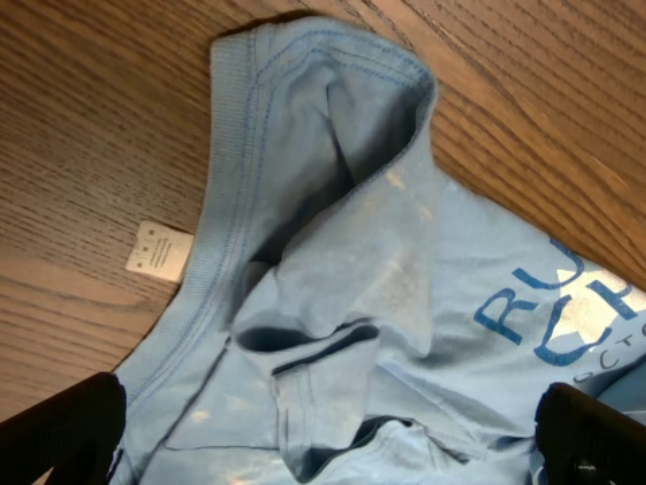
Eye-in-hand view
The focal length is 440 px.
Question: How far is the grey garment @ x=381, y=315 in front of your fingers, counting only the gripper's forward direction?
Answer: 10.0 cm.

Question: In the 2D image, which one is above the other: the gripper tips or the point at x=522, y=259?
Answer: The point at x=522, y=259.

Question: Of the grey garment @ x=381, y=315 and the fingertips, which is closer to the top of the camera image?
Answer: The grey garment @ x=381, y=315.

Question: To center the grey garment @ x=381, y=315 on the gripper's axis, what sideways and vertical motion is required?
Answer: 2.3 cm to the right, 5.0 cm down.

